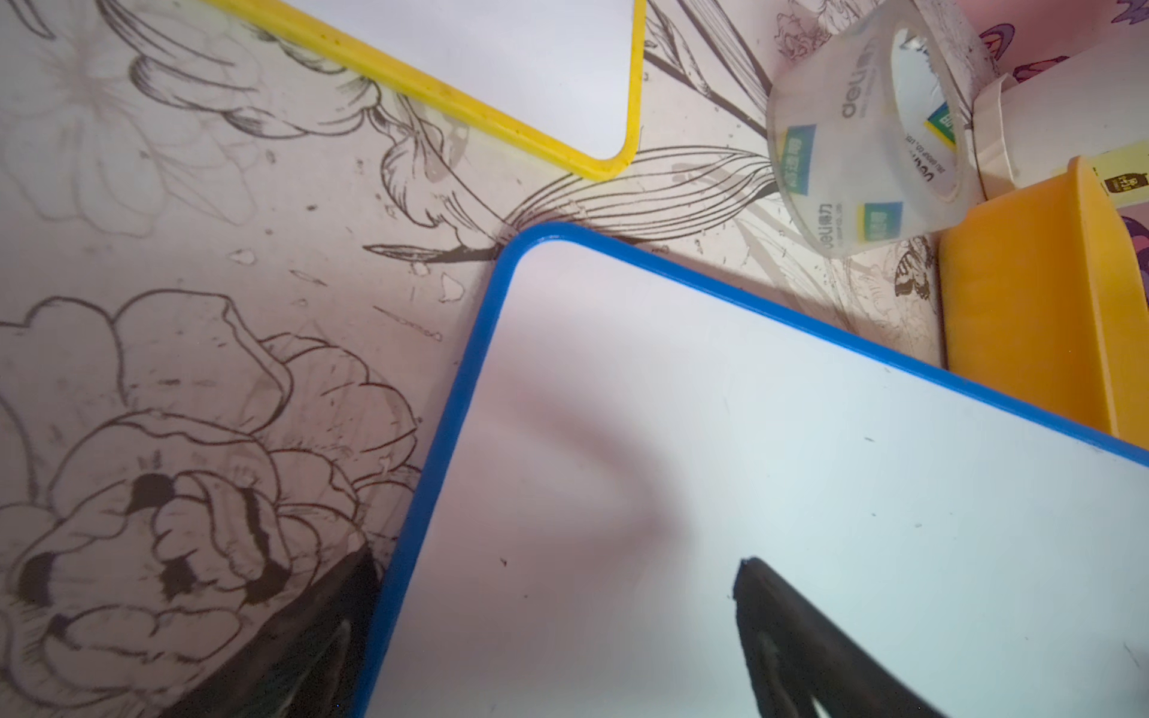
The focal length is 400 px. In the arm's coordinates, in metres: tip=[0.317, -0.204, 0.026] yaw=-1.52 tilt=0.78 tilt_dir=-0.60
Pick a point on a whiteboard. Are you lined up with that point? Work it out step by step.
Whiteboard: at (672, 429)
Going straight down, the gripper lands at: (530, 560)
Offset right in the image ~ 0.045 m
Offset up in the image ~ 0.031 m
Image right, in the arm's axes = (cos(yaw), sin(yaw)) = (cos(-1.52), sin(-1.52)) = (0.051, -0.999)
Image up, in the arm's axes = (-sin(yaw), cos(yaw)) = (0.999, 0.051)
Move = offset right * image right + offset up * image up = 0.045 * (0.051, -0.999) + 0.031 * (0.999, 0.051) = (0.033, -0.043) m
New position = tip + move = (0.317, -0.204) + (0.033, -0.043) = (0.350, -0.247) m
Length of the move = sqrt(0.033**2 + (-0.043)**2) = 0.054 m
Lined up (within 0.02 m)? 0.054 >= 0.02, so no
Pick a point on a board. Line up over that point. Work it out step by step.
Board: at (532, 68)
Going straight down, the gripper lands at: (530, 560)
Offset right in the image ~ 0.002 m
Offset up in the image ~ 0.135 m
Image right, in the arm's axes = (cos(yaw), sin(yaw)) = (cos(-1.52), sin(-1.52)) = (0.051, -0.999)
Image up, in the arm's axes = (-sin(yaw), cos(yaw)) = (0.999, 0.051)
Move = offset right * image right + offset up * image up = 0.002 * (0.051, -0.999) + 0.135 * (0.999, 0.051) = (0.135, 0.005) m
New position = tip + move = (0.317, -0.204) + (0.135, 0.005) = (0.452, -0.199) m
Length of the move = sqrt(0.135**2 + 0.005**2) = 0.135 m
Lined up before the move (within 0.02 m)? 0.135 >= 0.02, so no
